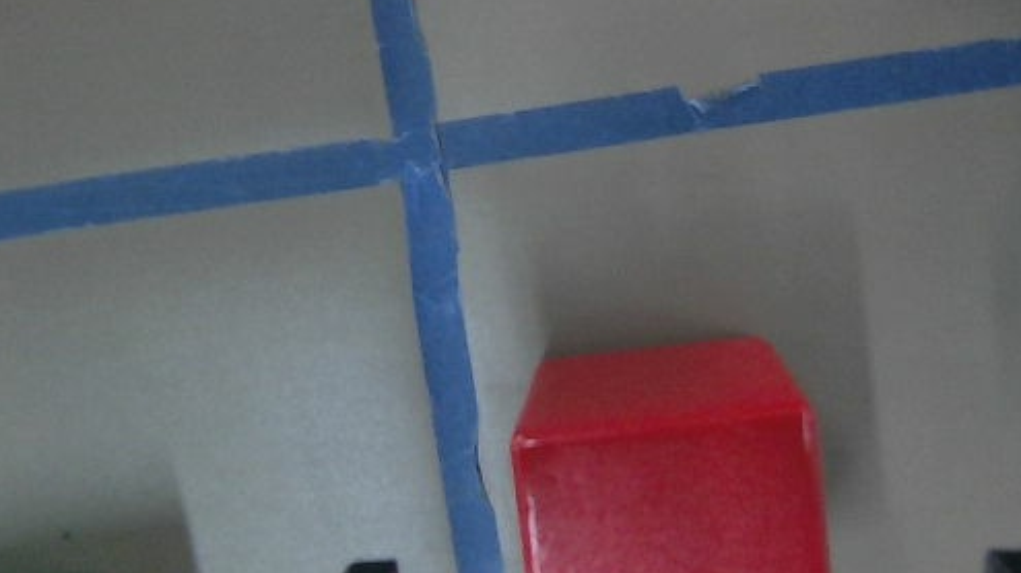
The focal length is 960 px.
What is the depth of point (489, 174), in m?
0.196
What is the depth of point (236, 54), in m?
0.194
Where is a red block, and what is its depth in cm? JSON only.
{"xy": [667, 468], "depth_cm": 15.2}
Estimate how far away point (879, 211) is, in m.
0.196
